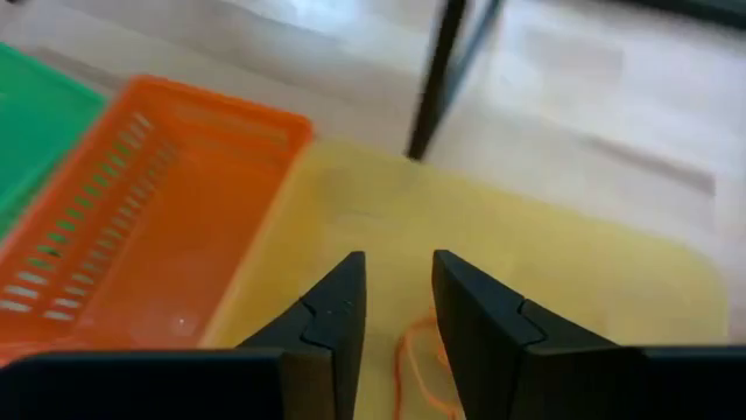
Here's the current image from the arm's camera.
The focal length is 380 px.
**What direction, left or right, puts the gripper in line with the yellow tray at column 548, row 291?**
right

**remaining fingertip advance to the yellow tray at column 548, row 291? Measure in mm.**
89

